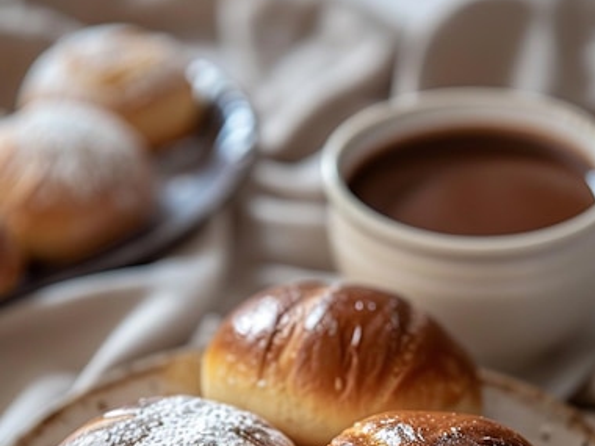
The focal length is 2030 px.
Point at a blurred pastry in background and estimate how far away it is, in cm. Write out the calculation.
Location: (121, 79)
Opposite edges: (36, 58), (202, 104)
Apparent size = sqrt((202 - 36)^2 + (104 - 58)^2) = 172 px
True size ≈ 7.6 cm
Depth = focal length * true size / apparent size = 2030 * 7.6 / 172 = 89.7 cm
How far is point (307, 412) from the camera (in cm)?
68.2
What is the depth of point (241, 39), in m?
0.962
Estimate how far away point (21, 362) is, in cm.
78.6
